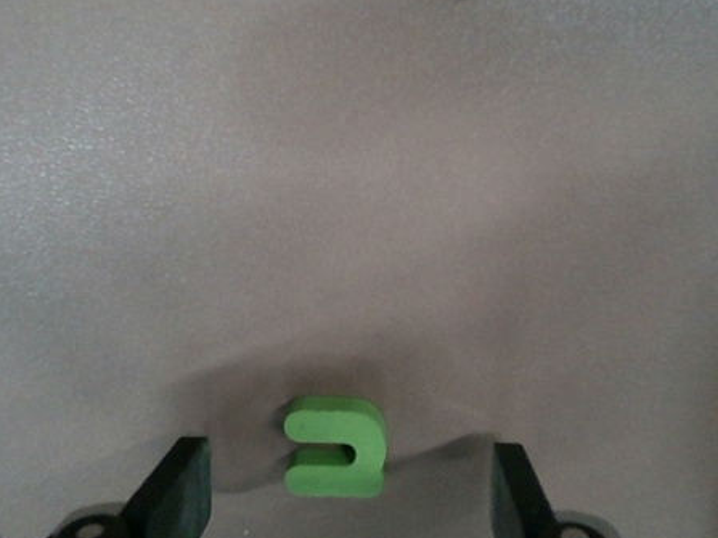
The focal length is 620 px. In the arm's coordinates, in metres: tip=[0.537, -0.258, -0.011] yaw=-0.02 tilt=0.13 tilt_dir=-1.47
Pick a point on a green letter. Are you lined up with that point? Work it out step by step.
Green letter: at (338, 445)
Going straight down, the gripper lands at: (349, 483)
Gap right in the picture ~ -0.002 m
Gap up in the picture ~ 0.014 m
Picture right, in the arm's axes = (cos(yaw), sin(yaw)) = (cos(-0.02), sin(-0.02)) = (1.000, -0.020)
Picture up, in the arm's axes = (-sin(yaw), cos(yaw)) = (0.020, 1.000)
Move = gap right * picture right + gap up * picture up = -0.002 * (1.000, -0.020) + 0.014 * (0.020, 1.000) = (-0.002, 0.014) m
Goal = tip + move = (0.537, -0.258) + (-0.002, 0.014) = (0.535, -0.244) m
Length of the move = sqrt((-0.002)**2 + 0.014**2) = 0.014 m
Lined up (within 0.02 m)? 0.014 < 0.02, so yes
